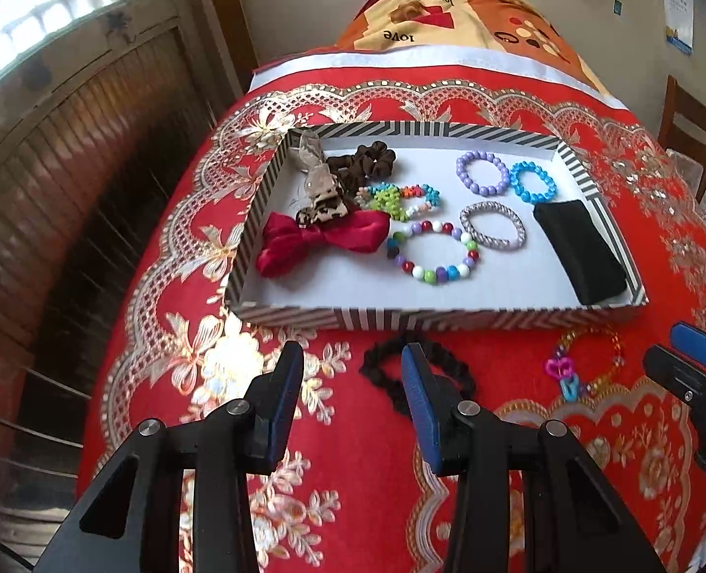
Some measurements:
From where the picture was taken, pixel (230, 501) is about 0.047 m away.
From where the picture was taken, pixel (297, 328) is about 0.223 m away.
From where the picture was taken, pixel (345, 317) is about 0.192 m away.
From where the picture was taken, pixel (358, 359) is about 0.206 m away.
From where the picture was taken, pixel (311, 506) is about 0.156 m away.
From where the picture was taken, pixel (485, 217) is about 0.257 m away.
